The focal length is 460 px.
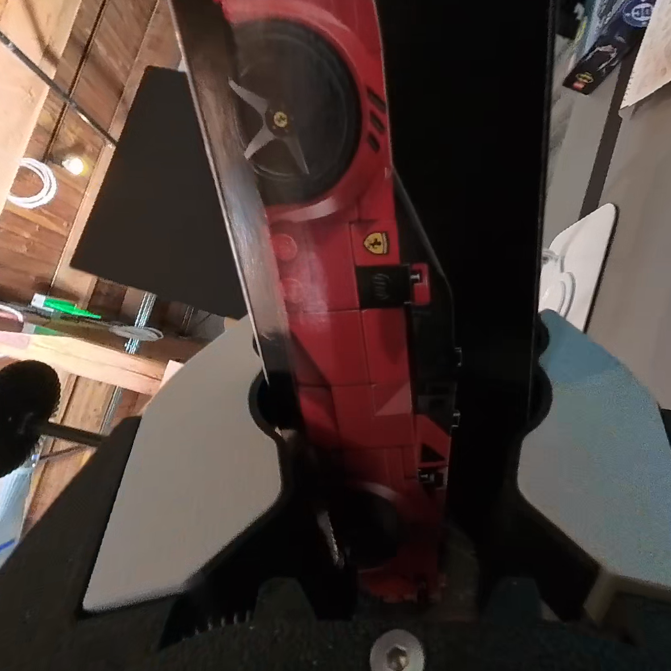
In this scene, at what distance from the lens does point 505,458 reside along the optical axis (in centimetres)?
9.4

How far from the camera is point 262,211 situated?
80mm

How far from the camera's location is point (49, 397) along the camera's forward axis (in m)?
1.781

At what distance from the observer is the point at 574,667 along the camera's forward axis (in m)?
0.045

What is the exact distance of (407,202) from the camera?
0.075m

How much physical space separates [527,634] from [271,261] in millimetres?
67

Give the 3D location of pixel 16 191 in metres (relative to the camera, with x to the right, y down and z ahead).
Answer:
(-2.071, -0.949, 3.428)

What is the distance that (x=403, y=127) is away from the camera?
2.77 inches

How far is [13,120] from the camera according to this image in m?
3.012

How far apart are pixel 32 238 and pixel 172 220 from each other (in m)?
3.853

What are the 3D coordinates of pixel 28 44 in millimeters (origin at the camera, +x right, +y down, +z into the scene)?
(-1757, -1706, 3028)

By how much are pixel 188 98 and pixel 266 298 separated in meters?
0.624

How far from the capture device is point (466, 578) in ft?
0.346

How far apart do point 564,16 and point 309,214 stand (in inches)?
112.36

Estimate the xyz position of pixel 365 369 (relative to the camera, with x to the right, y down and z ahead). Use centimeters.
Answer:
(0.7, 0.7, 8.9)

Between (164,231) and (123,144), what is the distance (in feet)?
0.455

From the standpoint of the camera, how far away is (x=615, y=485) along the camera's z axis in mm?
67
